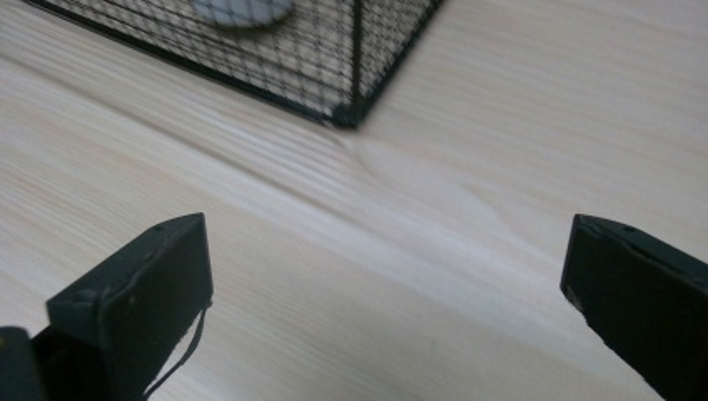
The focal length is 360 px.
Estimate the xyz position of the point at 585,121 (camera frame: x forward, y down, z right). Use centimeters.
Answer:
(23.5, -5.2, 15.1)

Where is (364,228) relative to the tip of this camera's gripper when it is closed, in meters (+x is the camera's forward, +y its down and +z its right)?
(0.081, 0.008, -0.003)

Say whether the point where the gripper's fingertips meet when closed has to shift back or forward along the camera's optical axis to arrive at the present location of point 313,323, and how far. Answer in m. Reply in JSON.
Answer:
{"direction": "forward", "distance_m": 0.056}

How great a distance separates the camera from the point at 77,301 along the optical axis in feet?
0.175

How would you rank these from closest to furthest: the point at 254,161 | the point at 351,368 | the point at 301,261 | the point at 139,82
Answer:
1. the point at 351,368
2. the point at 301,261
3. the point at 254,161
4. the point at 139,82

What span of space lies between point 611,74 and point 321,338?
0.270m

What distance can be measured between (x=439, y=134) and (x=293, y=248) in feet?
0.375

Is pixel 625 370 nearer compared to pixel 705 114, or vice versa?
pixel 625 370

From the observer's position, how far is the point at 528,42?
276 millimetres

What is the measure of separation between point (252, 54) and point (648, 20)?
0.317 meters

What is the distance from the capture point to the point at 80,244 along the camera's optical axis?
0.185m

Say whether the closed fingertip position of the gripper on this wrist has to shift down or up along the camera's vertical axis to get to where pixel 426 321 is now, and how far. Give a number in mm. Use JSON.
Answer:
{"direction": "down", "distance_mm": 50}

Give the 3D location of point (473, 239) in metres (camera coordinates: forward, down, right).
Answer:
(0.191, 0.021, 0.063)

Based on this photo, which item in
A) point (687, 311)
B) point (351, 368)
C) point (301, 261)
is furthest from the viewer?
point (301, 261)

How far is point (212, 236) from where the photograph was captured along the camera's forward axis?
18.9cm

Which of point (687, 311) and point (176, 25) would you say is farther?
point (176, 25)

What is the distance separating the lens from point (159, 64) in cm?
25.4

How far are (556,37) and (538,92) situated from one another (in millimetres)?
70

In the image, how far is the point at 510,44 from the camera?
27.5 centimetres

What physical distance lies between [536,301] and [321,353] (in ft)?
0.347

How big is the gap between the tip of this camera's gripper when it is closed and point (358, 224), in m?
0.082

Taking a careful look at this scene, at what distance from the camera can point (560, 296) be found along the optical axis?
0.580 ft

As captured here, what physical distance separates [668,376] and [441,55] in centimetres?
24.4

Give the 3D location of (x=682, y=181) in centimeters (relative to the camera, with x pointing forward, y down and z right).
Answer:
(21.2, -1.1, 19.3)

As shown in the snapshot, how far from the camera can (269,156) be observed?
215 mm

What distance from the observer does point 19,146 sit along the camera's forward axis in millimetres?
216

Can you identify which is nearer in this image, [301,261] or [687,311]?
[687,311]
